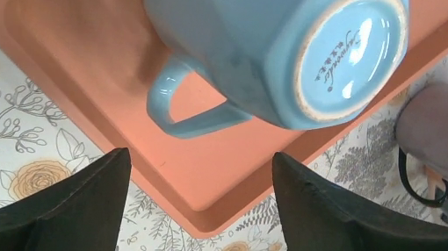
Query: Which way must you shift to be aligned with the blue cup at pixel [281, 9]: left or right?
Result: right
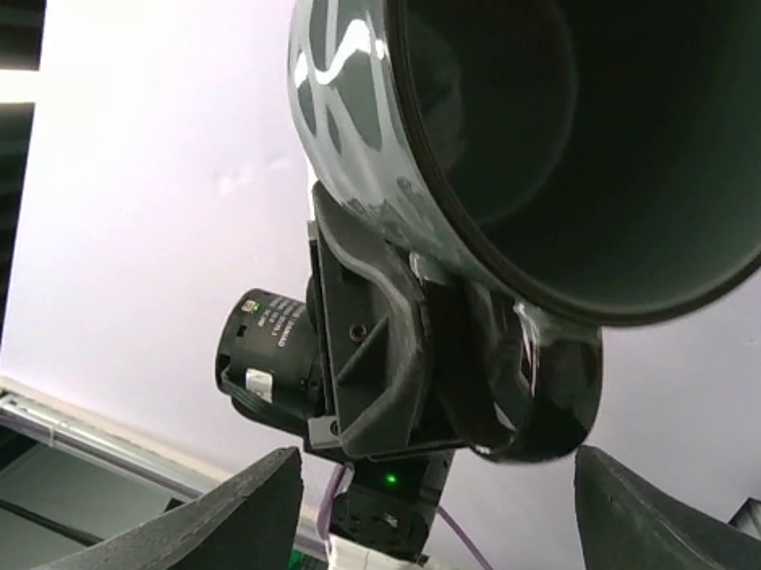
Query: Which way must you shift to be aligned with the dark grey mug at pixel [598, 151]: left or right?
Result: right
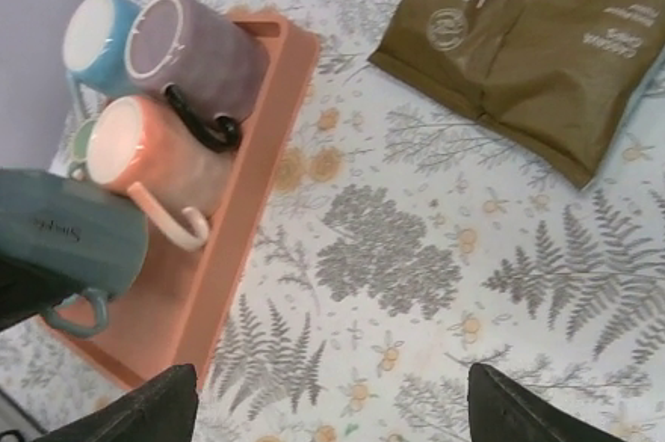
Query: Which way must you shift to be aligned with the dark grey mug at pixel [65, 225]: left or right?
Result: left
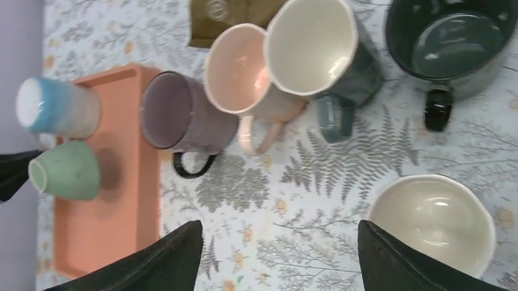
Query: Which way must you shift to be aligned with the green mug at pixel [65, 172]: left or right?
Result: left
